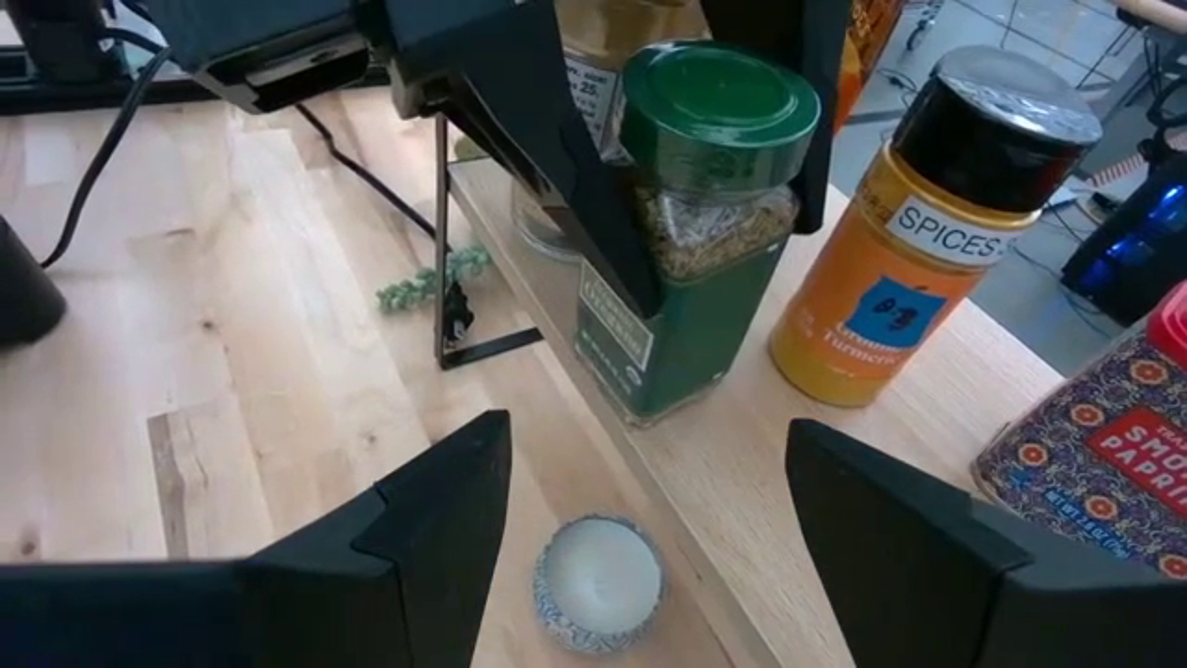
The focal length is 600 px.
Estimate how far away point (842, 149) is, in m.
2.376
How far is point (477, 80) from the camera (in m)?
0.109
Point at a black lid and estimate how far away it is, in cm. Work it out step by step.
Position in the image: (998, 128)
Opposite edges: (926, 85), (1065, 173)
Span in pixels = sqrt((1065 - 926)^2 + (173 - 85)^2) = 165 px
Actual span ≈ 4.1 cm
Distance from the camera = focal length * actual span / span in pixels = 600 * 4.1 / 165 = 14.9 cm
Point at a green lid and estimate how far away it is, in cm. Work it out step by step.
Position in the image: (718, 110)
Opposite edges: (624, 115), (818, 115)
Span in pixels = 818 - 624 = 194 px
Actual span ≈ 4.4 cm
Distance from the camera = focal length * actual span / span in pixels = 600 * 4.4 / 194 = 13.6 cm
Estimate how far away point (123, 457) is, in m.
0.305
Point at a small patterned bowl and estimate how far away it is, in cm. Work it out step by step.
Position in the image: (599, 585)
Opposite edges: (535, 584), (664, 584)
Span in pixels = 664 - 535 = 129 px
Actual span ≈ 6.2 cm
Distance from the camera = focal length * actual span / span in pixels = 600 * 6.2 / 129 = 28.8 cm
